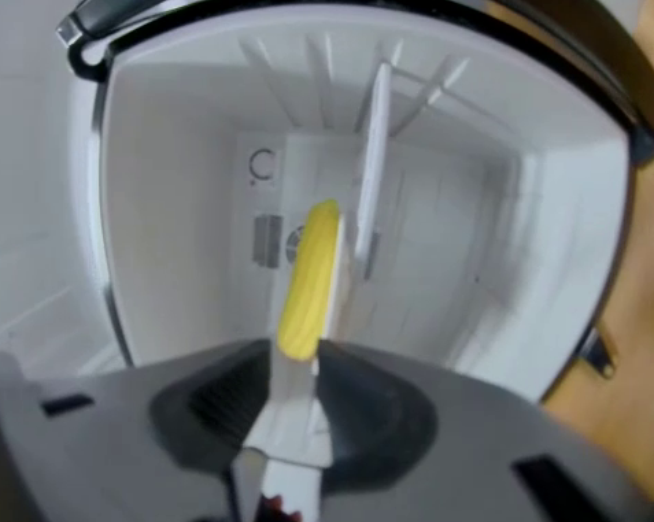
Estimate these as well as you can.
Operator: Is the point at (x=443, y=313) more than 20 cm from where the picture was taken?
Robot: Yes.
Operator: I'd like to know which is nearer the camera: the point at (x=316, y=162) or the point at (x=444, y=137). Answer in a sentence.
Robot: Comparing the point at (x=316, y=162) with the point at (x=444, y=137), the nearer to the camera is the point at (x=444, y=137).
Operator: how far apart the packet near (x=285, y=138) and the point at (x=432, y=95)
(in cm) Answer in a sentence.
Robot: I can't answer that: there isn't a packet in the photo.
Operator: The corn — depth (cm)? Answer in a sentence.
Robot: The z-distance from the camera to the corn is 16.7 cm.
